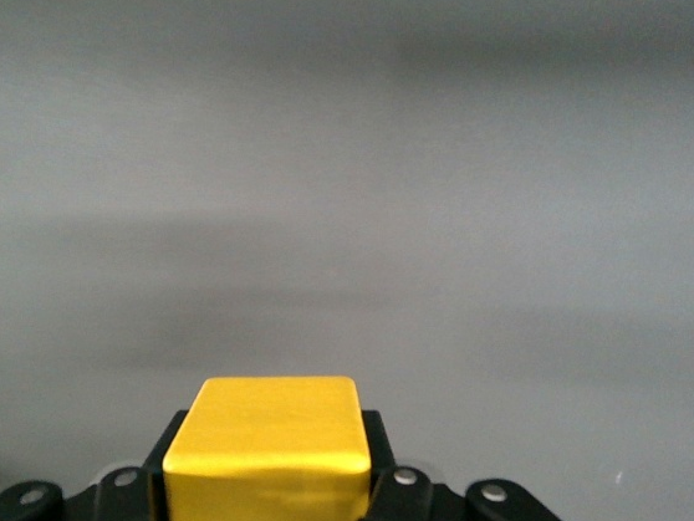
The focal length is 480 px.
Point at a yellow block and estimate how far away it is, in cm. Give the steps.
Location: (266, 463)
Edges: (164, 472), (370, 472)
Size in the image = 370 - 164 = 206 px
True size ~ 4.7 cm
Depth = focal length * true size / size in the image = 480 * 4.7 / 206 = 11.0 cm
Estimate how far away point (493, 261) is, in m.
0.346
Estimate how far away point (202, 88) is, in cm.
33.5
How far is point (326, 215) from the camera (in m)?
0.350
